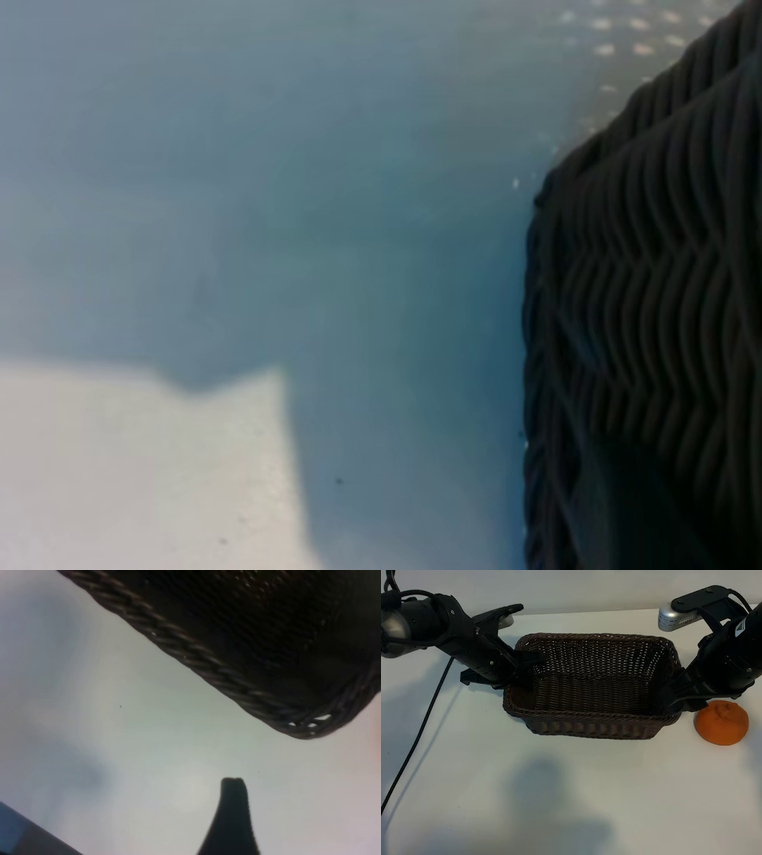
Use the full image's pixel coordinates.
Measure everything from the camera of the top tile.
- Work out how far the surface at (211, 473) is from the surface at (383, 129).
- ~9.2 cm
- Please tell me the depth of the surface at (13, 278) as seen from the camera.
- ~13.9 cm
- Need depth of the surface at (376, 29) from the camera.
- ~14.9 cm
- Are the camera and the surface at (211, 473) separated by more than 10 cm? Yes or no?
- yes
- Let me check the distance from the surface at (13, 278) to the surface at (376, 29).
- ~10.1 cm
